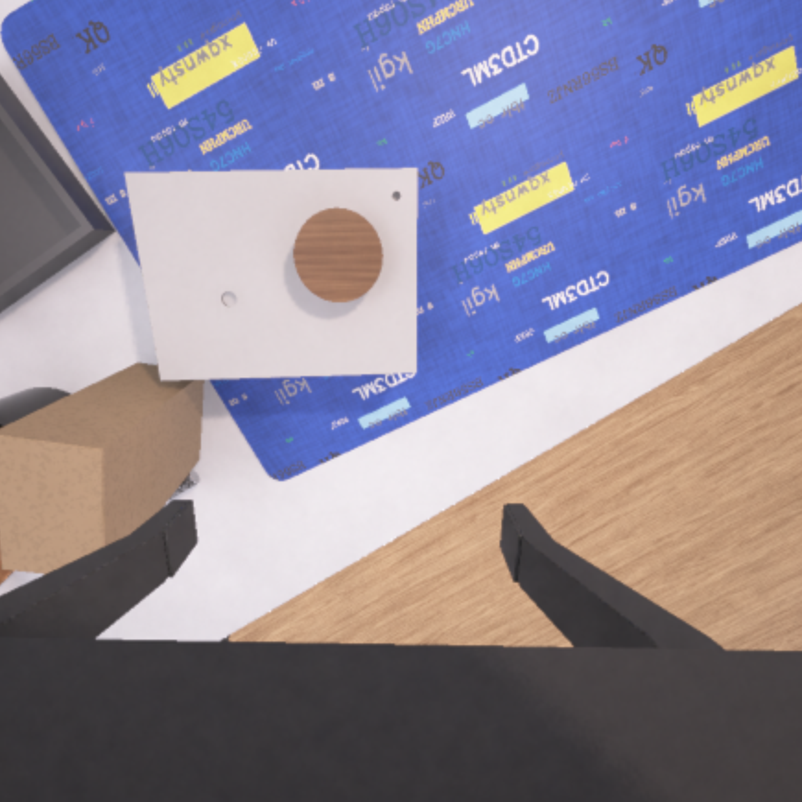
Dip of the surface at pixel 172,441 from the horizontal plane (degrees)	90
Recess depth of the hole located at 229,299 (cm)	0.5
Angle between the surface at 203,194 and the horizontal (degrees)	0
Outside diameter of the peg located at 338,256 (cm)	4.9
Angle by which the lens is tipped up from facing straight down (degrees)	16
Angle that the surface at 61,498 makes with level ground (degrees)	0
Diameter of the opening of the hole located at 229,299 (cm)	0.9
